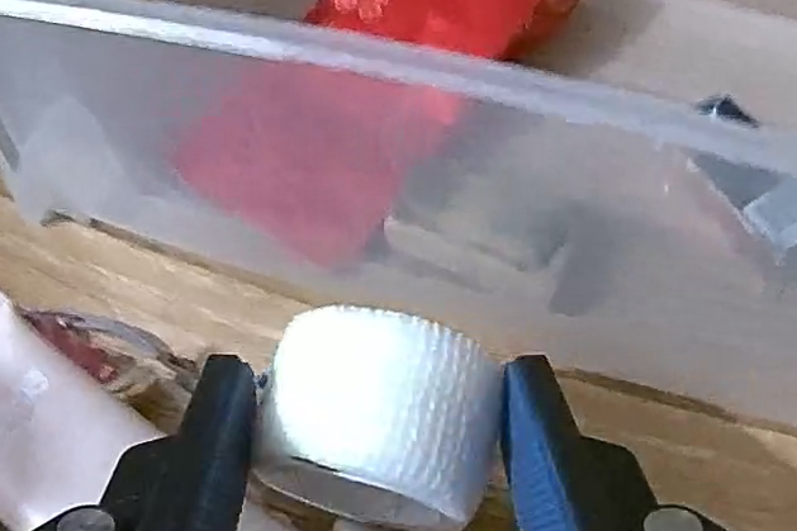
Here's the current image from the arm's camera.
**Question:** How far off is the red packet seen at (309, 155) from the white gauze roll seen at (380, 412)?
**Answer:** Straight line: 48 millimetres.

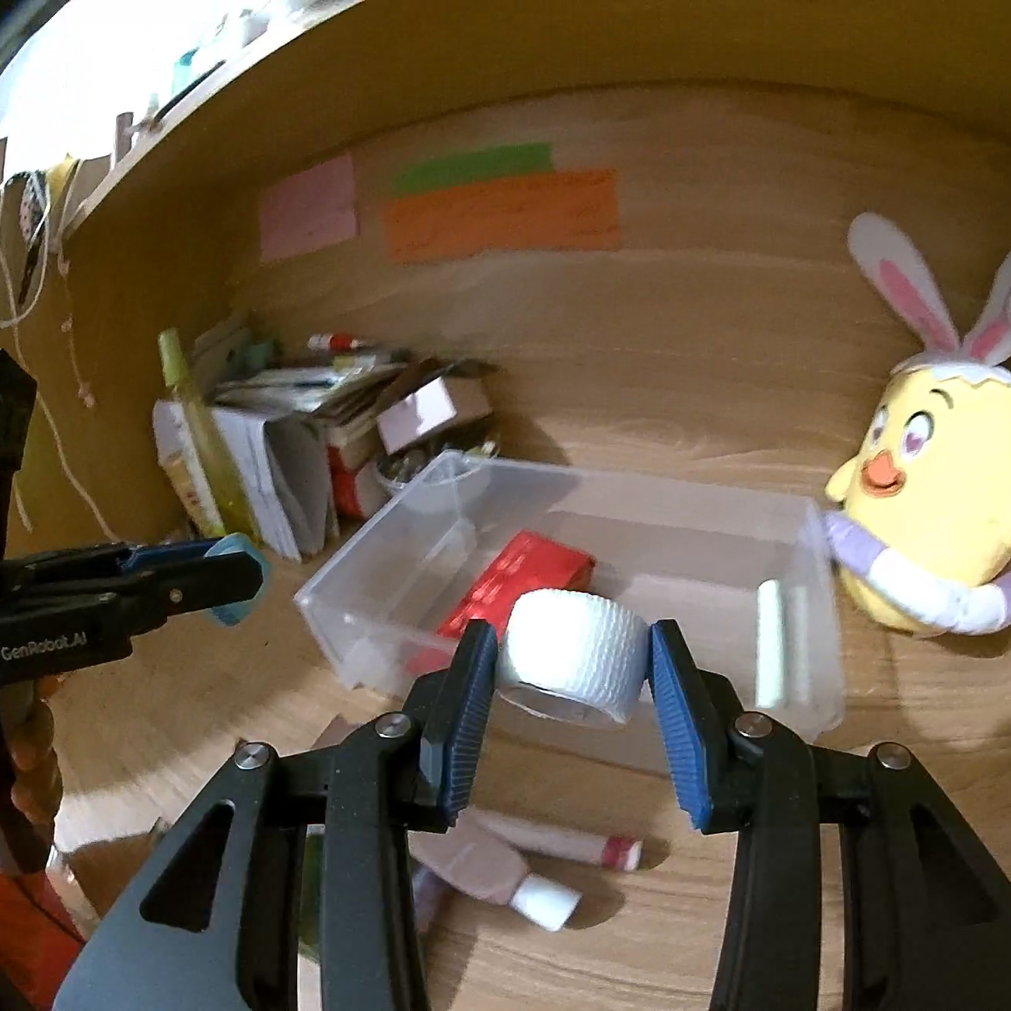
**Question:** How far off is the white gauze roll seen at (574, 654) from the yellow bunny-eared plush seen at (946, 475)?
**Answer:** Straight line: 231 millimetres.

